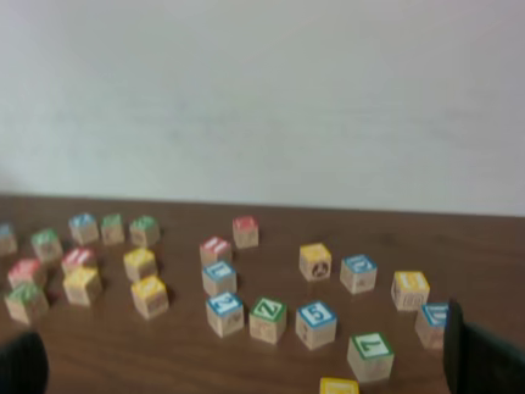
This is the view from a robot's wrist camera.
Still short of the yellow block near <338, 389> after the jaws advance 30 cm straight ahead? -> no
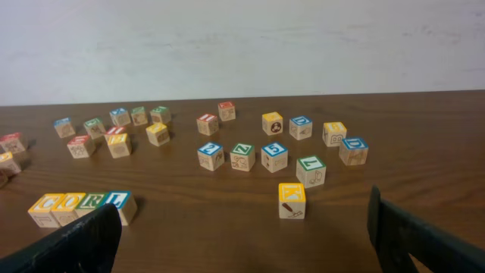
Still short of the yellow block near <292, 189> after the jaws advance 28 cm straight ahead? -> no
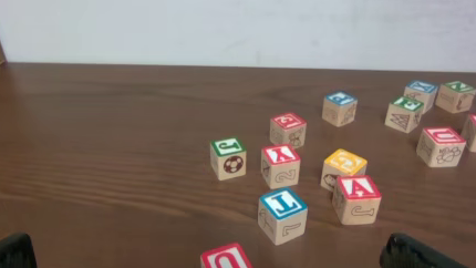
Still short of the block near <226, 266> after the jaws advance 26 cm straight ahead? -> no
